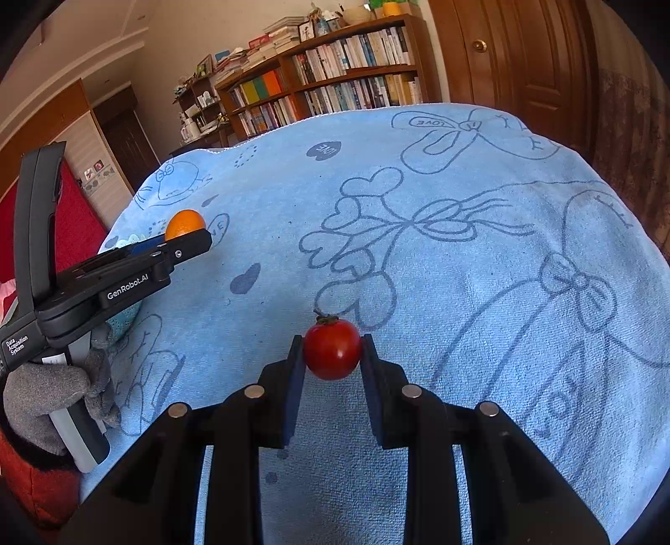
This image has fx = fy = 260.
**Question:** what's the real distance pixel (440, 359) to the small red tomato @ (332, 348)
Tell me briefly.
**Answer:** The segment joining pixel (440, 359) and the small red tomato @ (332, 348) has a length of 2.9 in.

**Question:** For the log: distance between pixel (461, 285) and pixel (535, 317)? Tell me briefly.
**Answer:** The direct distance between pixel (461, 285) and pixel (535, 317) works out to 2.3 in.

**Question:** The small red tomato @ (332, 348) vs pixel (461, 285): is the first one nearer the camera? (Y/N)
**Answer:** Y

